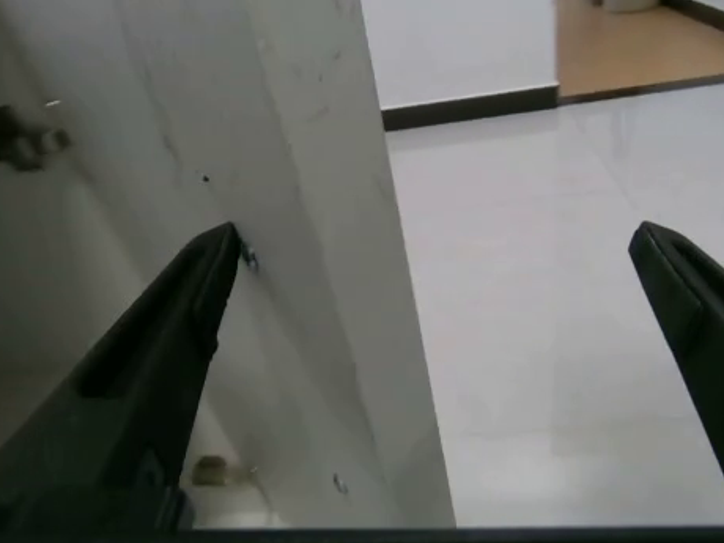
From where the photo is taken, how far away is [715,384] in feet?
0.278

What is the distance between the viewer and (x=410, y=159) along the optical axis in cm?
122.0

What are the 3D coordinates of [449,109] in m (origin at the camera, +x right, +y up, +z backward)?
(0.263, 0.487, -1.542)

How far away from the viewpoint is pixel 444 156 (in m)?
1.206

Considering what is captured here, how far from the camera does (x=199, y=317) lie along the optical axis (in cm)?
9.8

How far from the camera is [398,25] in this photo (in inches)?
56.78

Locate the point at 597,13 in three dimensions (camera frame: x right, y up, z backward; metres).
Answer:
(1.024, 1.126, -2.176)

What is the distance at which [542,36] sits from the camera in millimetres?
1463

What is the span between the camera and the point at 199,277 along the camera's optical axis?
0.334ft

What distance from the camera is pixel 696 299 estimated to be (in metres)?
0.089

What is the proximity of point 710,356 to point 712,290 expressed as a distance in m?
0.013

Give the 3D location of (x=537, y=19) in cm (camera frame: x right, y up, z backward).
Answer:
(49.7, 71.5, -143.2)

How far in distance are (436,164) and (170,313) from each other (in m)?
1.131

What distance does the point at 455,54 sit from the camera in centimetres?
149.1

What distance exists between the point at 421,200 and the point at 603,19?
5.450 feet
